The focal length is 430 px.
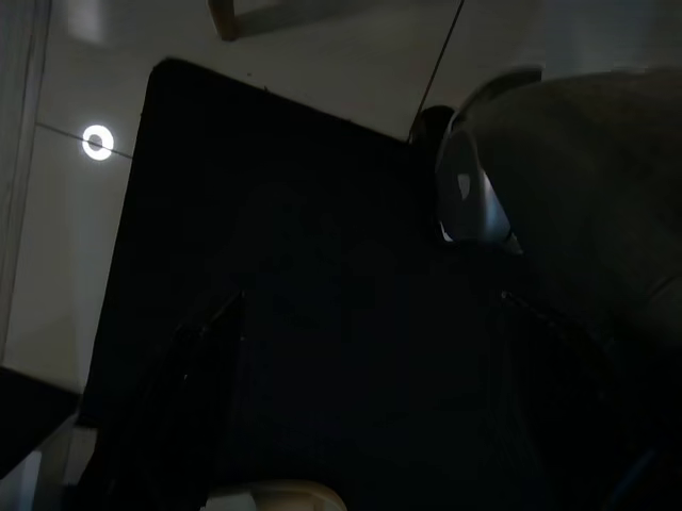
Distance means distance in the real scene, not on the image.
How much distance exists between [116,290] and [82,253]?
0.241 feet

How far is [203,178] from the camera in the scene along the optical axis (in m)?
0.574

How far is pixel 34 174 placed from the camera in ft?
1.961

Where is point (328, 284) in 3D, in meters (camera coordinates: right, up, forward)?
(-0.018, -0.035, 0.595)

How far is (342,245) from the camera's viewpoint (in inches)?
22.90

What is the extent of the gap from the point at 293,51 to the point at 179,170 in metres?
0.216

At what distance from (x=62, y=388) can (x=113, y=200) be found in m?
0.329

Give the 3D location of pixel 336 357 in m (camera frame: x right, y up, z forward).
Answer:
(-0.008, -0.140, 0.617)

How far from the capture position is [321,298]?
1.969 feet

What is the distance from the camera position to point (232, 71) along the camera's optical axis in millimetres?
546

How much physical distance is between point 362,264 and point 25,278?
0.510 m

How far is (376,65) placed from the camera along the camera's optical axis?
543 millimetres

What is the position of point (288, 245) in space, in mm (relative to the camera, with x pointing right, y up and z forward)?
(-73, 19, 585)

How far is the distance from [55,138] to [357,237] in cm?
43.7

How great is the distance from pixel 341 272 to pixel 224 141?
23.4cm

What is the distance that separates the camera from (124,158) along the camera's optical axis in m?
0.582

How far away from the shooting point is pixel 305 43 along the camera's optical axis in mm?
539

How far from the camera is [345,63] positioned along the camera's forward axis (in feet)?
1.784
